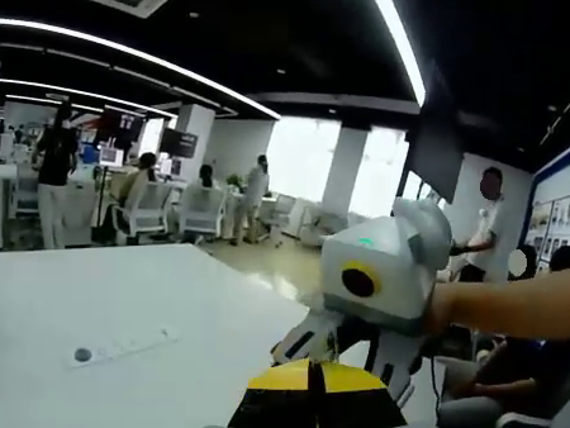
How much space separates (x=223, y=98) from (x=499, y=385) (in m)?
6.468

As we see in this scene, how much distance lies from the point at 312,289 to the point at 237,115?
4.844m

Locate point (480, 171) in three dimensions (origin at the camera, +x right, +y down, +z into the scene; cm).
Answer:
(332.2, -81.2, 367.3)

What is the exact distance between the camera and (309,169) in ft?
18.164

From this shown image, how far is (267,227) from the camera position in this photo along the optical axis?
4838 millimetres

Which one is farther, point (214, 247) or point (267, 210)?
point (267, 210)

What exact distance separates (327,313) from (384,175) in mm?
4938

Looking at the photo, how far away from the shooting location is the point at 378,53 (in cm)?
258.4

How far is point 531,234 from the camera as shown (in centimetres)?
259.8

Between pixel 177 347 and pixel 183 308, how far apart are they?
180mm

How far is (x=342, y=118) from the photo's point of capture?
524.5 centimetres

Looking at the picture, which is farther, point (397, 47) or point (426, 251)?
point (397, 47)

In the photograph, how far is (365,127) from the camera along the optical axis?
4999 millimetres

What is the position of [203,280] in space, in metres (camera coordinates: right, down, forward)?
(-0.289, 0.226, 0.887)

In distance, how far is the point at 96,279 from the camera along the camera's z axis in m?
0.655

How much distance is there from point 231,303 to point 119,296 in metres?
0.343

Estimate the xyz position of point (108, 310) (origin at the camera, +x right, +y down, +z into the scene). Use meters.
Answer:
(-0.453, 0.228, 0.534)

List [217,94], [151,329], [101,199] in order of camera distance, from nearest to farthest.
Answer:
[151,329] → [101,199] → [217,94]

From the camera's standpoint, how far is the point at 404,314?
0.144 metres

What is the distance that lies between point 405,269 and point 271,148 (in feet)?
20.160

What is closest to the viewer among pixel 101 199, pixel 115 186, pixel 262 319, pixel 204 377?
pixel 204 377

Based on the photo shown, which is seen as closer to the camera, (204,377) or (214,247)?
(204,377)

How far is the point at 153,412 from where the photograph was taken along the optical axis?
0.307 meters
